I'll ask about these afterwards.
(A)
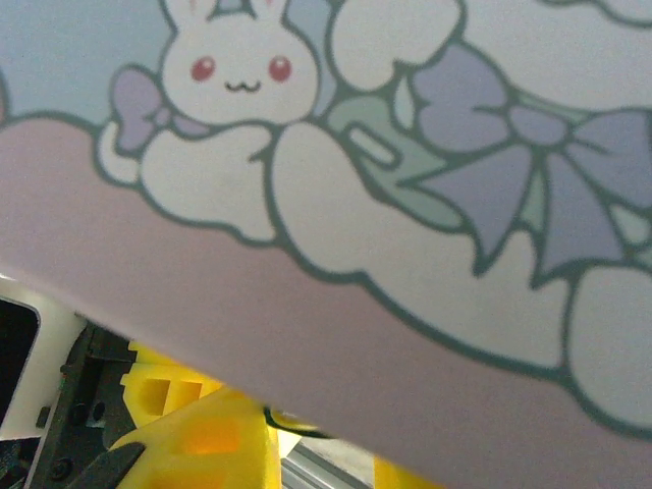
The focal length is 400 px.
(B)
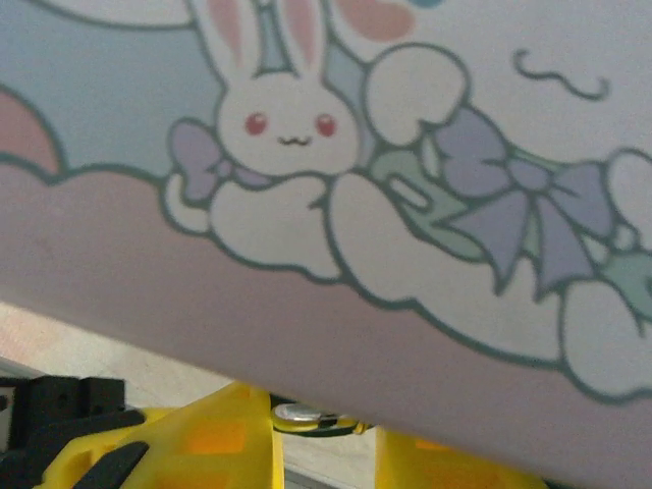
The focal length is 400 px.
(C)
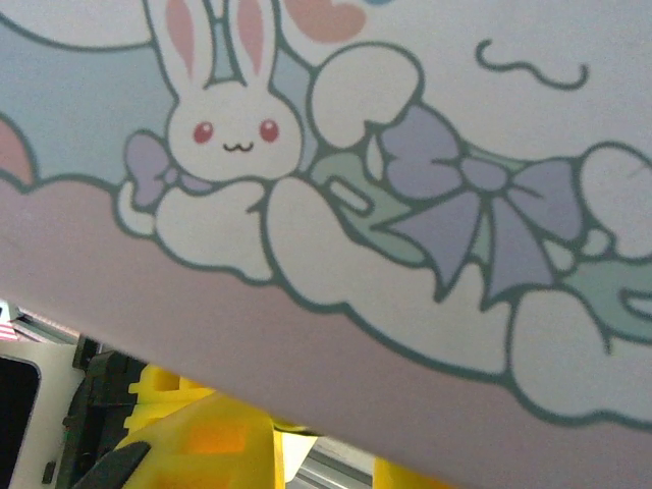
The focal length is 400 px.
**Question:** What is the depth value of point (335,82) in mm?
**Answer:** Approx. 55 mm

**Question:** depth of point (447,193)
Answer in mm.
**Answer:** Approx. 53 mm

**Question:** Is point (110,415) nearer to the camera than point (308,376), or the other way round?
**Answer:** Point (308,376)

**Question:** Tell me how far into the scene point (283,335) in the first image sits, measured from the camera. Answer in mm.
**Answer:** Approx. 49 mm

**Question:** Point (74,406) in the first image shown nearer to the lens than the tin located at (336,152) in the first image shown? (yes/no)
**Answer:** No

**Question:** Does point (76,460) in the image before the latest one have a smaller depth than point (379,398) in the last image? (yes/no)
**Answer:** No

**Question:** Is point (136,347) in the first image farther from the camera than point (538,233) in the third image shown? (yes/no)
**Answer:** Yes

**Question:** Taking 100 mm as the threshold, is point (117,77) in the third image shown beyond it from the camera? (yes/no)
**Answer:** No

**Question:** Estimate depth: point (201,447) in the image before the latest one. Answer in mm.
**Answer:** Approx. 62 mm

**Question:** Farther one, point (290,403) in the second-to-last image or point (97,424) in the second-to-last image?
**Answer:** Point (97,424) in the second-to-last image

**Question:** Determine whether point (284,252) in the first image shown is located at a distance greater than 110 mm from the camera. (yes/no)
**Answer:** No

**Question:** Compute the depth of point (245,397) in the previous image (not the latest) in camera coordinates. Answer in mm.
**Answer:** Approx. 77 mm

